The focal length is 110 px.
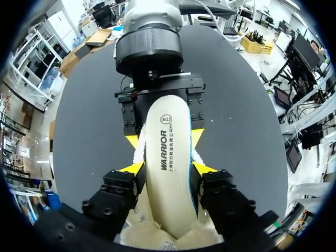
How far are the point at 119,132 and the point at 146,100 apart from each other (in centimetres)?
8.5

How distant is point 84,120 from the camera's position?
0.738 ft

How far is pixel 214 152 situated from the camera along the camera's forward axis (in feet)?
0.576

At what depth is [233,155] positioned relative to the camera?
16.9 cm

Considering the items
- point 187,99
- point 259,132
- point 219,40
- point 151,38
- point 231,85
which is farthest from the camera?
point 219,40

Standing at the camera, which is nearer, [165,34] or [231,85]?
[165,34]

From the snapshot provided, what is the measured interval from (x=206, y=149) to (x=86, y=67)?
0.494m

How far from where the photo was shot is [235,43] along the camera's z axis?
1107mm

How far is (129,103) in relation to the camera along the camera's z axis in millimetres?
156

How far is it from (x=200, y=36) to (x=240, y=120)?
12.41 inches

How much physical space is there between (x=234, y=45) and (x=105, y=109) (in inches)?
72.68

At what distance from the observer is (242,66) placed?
232mm

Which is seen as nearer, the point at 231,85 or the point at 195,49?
the point at 231,85

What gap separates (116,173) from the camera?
71 millimetres

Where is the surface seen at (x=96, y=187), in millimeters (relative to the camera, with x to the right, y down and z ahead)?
(-155, 139, 170)

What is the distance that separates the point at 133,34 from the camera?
0.215 feet

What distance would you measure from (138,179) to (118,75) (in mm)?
271

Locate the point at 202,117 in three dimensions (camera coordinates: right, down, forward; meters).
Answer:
(0.048, -0.008, 0.154)

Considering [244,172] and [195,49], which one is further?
[195,49]

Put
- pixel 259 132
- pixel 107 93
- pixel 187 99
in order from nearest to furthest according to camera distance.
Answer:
pixel 187 99 < pixel 259 132 < pixel 107 93

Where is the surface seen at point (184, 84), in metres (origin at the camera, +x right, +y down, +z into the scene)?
(0.020, -0.050, 0.135)

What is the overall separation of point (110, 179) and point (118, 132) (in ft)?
0.506

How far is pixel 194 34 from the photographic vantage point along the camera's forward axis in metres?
0.296
